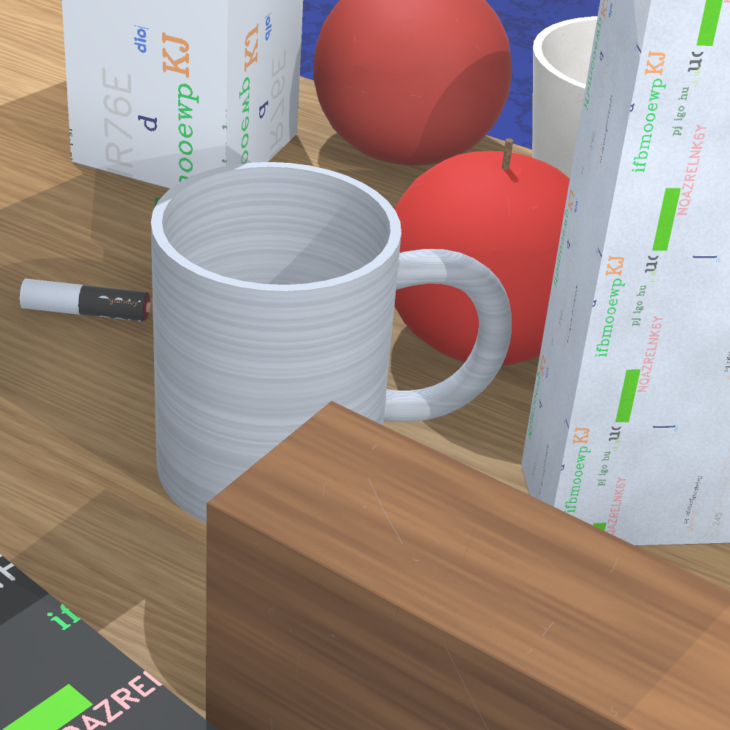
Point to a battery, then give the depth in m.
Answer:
[85,300], 0.504 m

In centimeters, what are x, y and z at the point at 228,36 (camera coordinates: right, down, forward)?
(-5.0, -12.1, 53.8)

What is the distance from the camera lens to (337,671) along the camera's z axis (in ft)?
1.066

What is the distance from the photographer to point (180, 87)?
0.557 m

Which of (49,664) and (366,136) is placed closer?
(49,664)

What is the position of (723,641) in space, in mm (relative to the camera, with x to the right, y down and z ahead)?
(74, 57, 300)

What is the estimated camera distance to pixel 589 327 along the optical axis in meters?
0.383

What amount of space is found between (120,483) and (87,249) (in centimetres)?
13.5

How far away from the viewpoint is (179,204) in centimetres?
41.7

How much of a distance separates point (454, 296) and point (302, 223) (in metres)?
0.057

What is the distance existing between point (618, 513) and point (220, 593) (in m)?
0.139

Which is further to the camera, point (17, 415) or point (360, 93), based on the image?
point (360, 93)

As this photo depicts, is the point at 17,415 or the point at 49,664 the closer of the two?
the point at 49,664

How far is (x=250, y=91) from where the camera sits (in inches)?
22.47

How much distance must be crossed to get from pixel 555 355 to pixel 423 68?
189 millimetres

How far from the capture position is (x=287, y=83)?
605 mm

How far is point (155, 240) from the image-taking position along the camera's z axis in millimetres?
393

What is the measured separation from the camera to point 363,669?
12.57 inches
